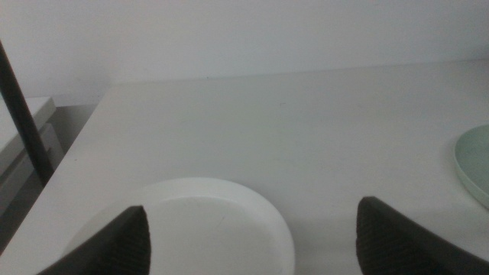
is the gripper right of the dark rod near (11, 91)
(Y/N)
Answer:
Y
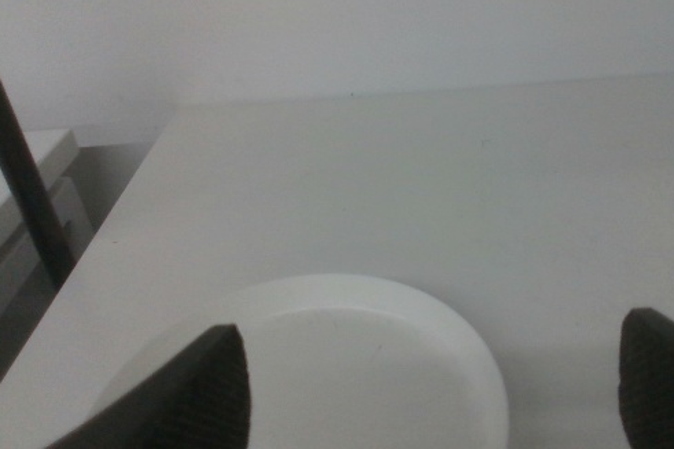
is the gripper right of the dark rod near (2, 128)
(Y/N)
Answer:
Y
